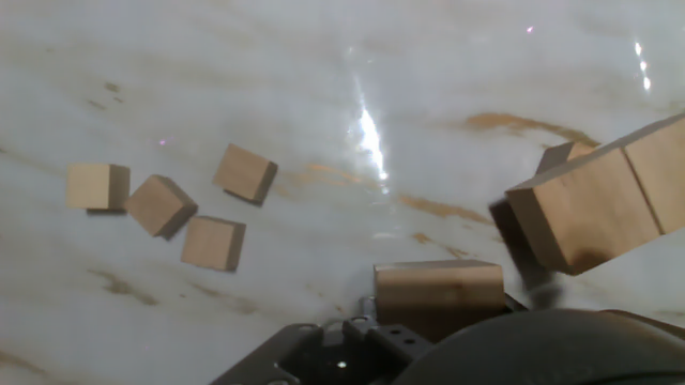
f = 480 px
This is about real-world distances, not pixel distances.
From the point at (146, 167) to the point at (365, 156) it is sixteen centimetres.
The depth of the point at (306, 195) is thirty-five centimetres.
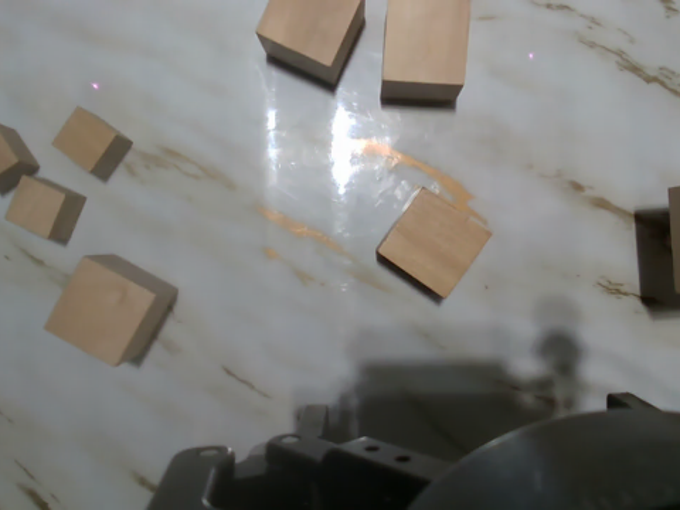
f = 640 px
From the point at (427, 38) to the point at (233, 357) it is twenty-four centimetres.
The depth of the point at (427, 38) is thirty-seven centimetres.
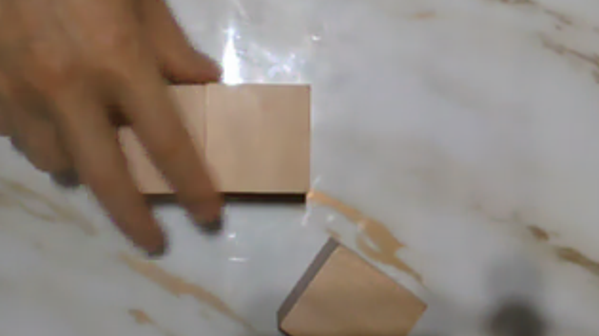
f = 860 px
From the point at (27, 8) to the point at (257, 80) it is fourteen centimetres.
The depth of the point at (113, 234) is forty-three centimetres.
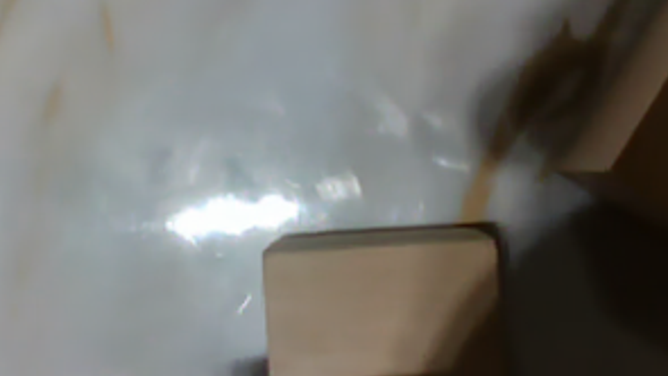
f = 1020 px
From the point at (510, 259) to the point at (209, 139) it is eight centimetres.
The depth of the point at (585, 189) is twenty-six centimetres.
